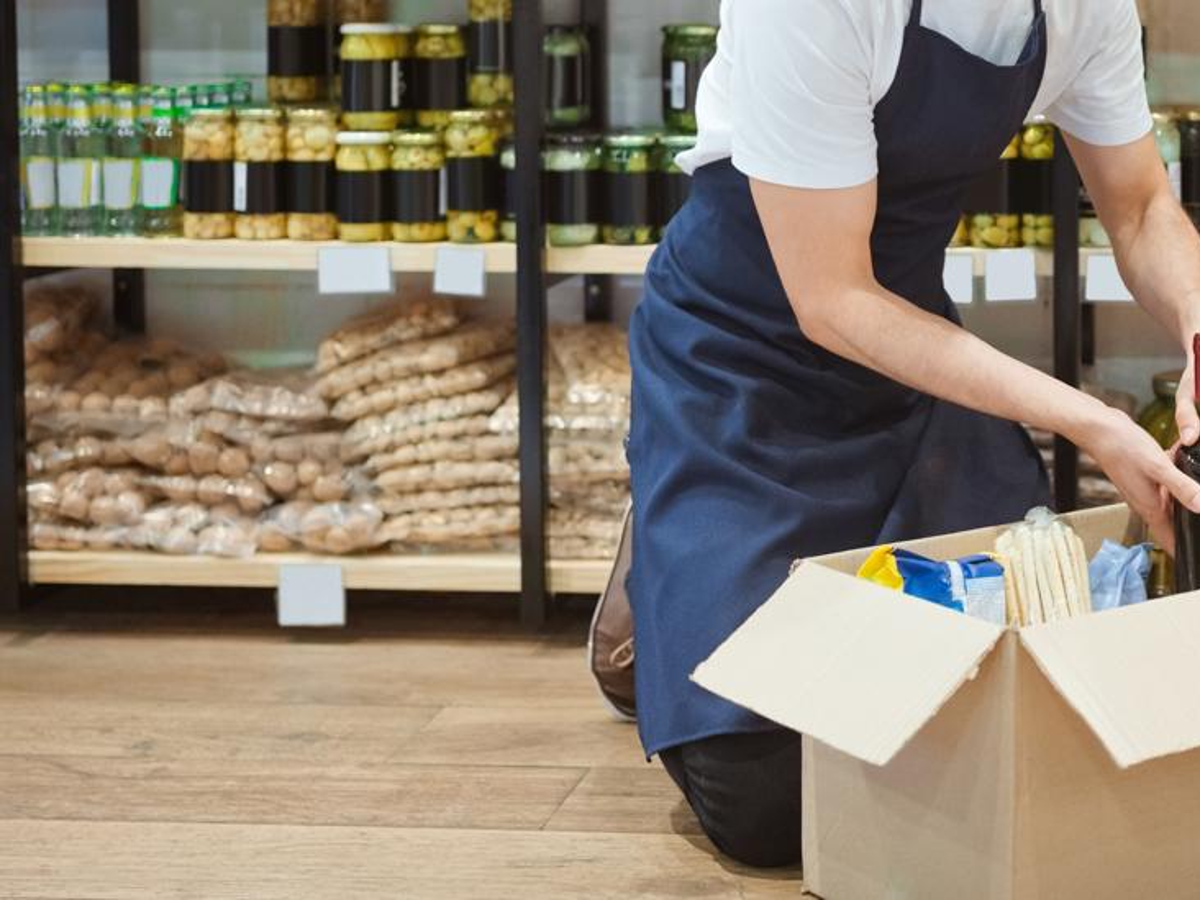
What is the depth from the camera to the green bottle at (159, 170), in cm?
344.1
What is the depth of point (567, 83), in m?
3.443
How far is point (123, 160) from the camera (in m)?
3.438
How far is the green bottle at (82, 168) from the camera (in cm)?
343.4
